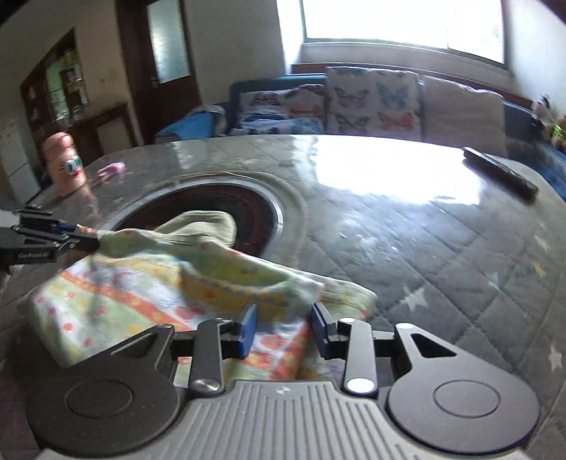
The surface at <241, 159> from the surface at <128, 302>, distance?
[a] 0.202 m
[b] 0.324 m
[b]

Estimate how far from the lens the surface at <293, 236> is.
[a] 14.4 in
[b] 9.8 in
[b]

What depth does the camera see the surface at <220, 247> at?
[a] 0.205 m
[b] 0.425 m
[a]

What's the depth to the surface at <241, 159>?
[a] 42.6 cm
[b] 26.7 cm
[a]

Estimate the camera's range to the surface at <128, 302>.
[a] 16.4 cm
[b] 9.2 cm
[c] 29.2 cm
[a]

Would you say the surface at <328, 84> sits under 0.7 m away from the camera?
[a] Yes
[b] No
[b]

